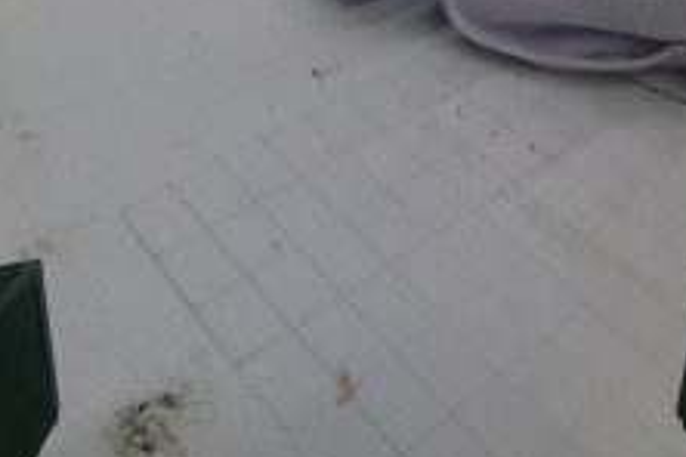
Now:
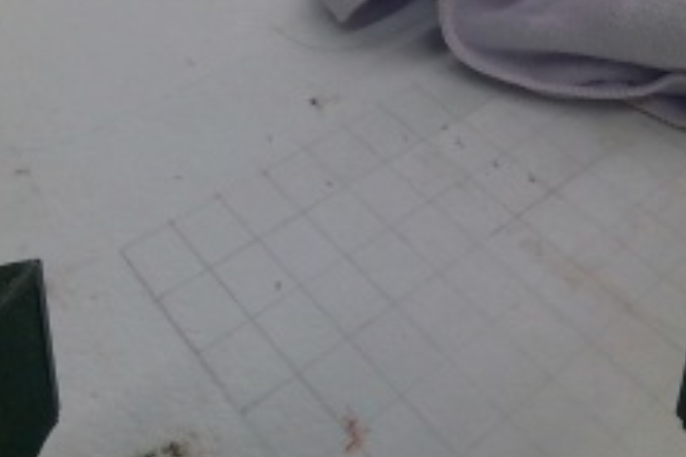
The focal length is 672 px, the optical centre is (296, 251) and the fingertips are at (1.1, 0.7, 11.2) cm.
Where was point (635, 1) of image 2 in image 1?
out of view
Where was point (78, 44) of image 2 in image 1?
[85, 18]
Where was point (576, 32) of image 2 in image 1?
[577, 3]
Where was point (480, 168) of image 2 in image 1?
[480, 136]
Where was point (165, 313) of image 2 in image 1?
[162, 271]
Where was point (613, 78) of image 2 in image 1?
[614, 51]
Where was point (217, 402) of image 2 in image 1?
[212, 356]
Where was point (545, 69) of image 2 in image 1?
[546, 42]
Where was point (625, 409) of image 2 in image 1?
[620, 367]
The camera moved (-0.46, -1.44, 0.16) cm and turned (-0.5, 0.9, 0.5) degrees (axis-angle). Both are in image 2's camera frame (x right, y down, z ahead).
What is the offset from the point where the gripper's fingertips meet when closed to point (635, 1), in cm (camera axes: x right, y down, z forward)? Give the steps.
Same point in image 1: out of view, so can't triangulate
Depth ~ 25.0 cm
Right of the camera = (x - centre x) * depth / focal length = (635 - 296) * 25.0 / 672 = 12.6 cm
Down from the camera = (y - centre y) * depth / focal length = (1 - 251) * 25.0 / 672 = -9.3 cm
From the fingertips = (right, down, depth) - fingertips = (12.6, -9.3, 25.0) - (1.1, 0.7, 11.2) = (11.5, -10.0, 13.8) cm
Would the fingertips close on that exact spot? no
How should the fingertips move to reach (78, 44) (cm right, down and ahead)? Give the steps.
Same point in image 1: (85, 18)
Lens distortion: small
Without the rotation = (85, 18) rotated by (0.5, -0.9, -0.5) degrees = (71, 12)
Parallax in y = 12 - 44 = -32 px
Pixels from centre = 12 - 251 = -239 px
Depth = (focal length * move down - pixels from centre * move ahead) / parallax = (672 * (-1.44) - (-239) * 0.16) / (-32) = (-967.68 - (-38.24)) / (-32) = -929.44 / (-32) = 29.0 cm
Right of the camera = (x - centre x) * depth / focal length = (78 - 296) * 29.0 / 672 = -9.4 cm
Down from the camera = (y - centre y) * depth / focal length = (44 - 251) * 29.0 / 672 = -8.9 cm
From the fingertips = (right, down, depth) - fingertips = (-9.4, -8.9, 29.0) - (1.1, 0.7, 11.2) = (-10.5, -9.6, 17.8) cm
Would the fingertips close on that exact spot? no
